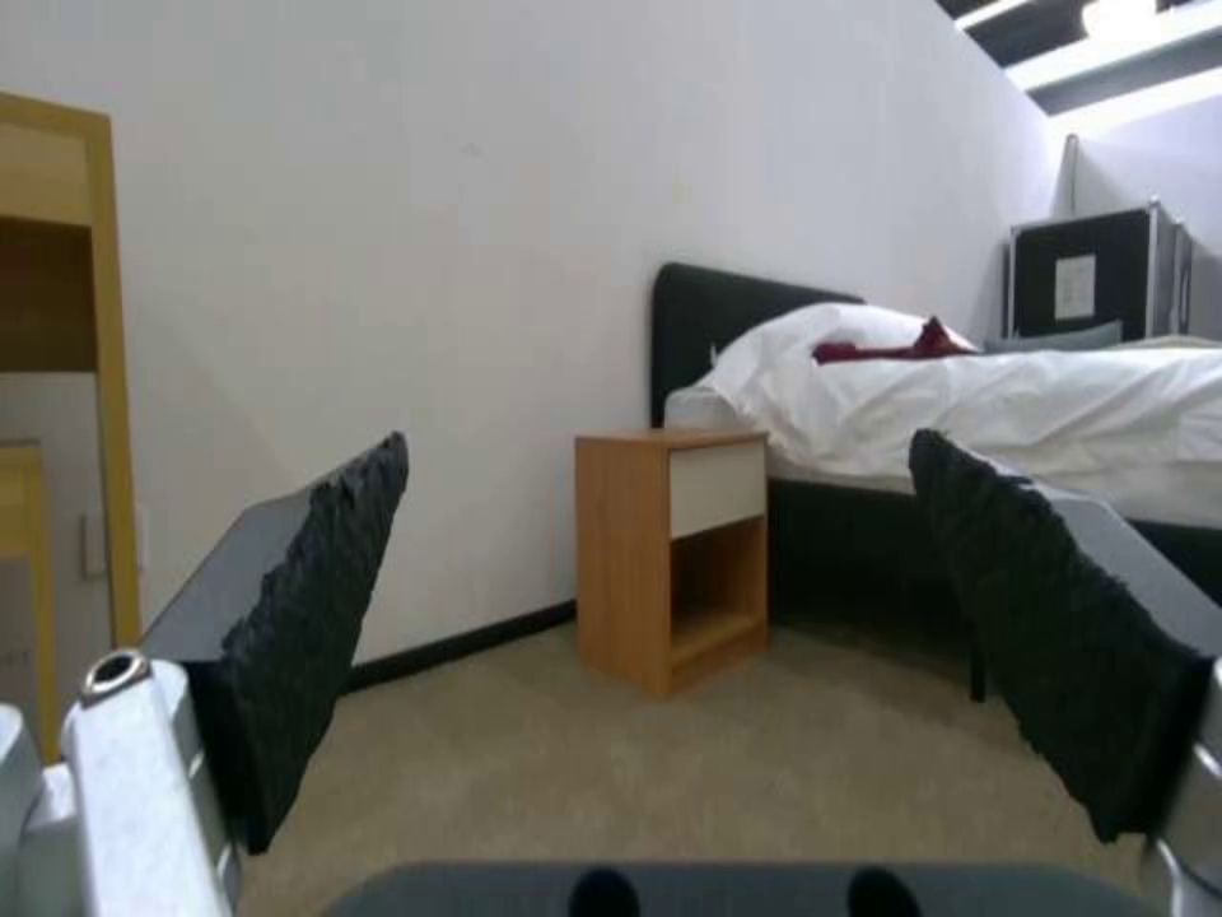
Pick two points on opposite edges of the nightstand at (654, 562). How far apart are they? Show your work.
True size ≈ 49.0 cm
Edge pixels: (578, 564), (765, 561)
Size in pixels = √((765 − 578)² + (564 − 561)²) = 187 px
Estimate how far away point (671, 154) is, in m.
2.069
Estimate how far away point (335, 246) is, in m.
1.405
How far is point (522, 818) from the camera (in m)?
1.031
